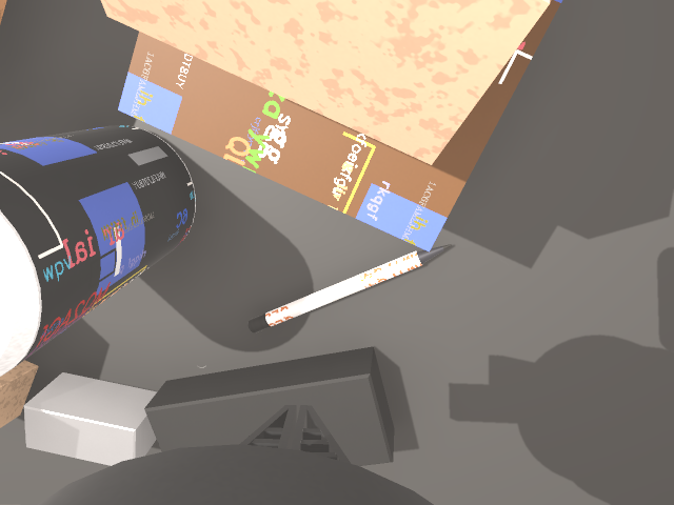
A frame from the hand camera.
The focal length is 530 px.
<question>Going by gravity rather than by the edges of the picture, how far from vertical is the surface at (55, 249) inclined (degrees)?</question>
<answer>0</answer>
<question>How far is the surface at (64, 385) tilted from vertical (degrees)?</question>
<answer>0</answer>
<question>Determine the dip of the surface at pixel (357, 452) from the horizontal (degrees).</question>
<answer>0</answer>
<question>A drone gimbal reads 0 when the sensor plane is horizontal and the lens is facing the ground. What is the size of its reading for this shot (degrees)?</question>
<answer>20</answer>
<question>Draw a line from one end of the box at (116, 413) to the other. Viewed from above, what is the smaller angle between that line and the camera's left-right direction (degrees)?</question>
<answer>9</answer>
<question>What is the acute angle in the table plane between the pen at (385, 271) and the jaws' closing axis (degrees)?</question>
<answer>27</answer>
